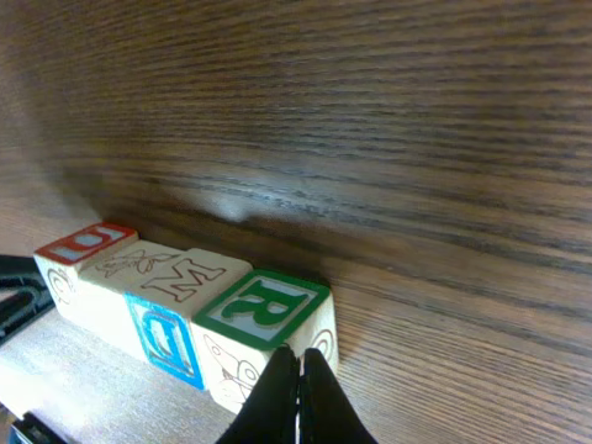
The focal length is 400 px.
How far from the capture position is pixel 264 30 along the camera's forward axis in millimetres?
93

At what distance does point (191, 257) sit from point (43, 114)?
0.316 ft

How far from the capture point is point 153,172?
0.462 ft

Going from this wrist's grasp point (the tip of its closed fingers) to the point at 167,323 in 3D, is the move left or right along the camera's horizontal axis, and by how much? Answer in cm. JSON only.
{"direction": "left", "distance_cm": 3.7}

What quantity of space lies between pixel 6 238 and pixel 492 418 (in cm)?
29.3

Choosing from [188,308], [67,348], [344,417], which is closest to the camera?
[344,417]

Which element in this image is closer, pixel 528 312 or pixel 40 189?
pixel 528 312

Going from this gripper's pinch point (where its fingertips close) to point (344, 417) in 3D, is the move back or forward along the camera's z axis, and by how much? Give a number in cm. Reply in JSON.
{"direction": "back", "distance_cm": 3.3}

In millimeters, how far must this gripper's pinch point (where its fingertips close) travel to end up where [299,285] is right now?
28

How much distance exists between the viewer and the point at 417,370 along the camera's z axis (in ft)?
0.36

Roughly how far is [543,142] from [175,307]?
9.7cm

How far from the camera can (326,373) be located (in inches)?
3.07

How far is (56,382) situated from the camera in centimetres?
35.7

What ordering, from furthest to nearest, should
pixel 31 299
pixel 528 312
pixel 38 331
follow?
1. pixel 38 331
2. pixel 31 299
3. pixel 528 312

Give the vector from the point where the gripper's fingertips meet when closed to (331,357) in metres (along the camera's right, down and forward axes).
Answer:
(0.011, 0.006, 0.026)

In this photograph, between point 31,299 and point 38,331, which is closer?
point 31,299

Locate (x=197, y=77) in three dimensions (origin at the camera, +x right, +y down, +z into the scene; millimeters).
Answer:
(-27, -40, 111)

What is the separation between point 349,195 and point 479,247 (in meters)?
0.03

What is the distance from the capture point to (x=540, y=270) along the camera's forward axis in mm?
81

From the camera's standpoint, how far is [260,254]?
0.415 ft

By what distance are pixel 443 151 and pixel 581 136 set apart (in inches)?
0.92

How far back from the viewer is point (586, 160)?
69mm

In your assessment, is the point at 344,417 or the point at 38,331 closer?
the point at 344,417

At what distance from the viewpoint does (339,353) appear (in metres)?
0.12

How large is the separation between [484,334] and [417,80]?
0.197 ft

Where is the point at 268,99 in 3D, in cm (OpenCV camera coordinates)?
(-0.7, -3.1, 10.1)

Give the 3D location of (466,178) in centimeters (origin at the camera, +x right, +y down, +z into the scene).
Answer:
(3.5, -0.9, 8.1)
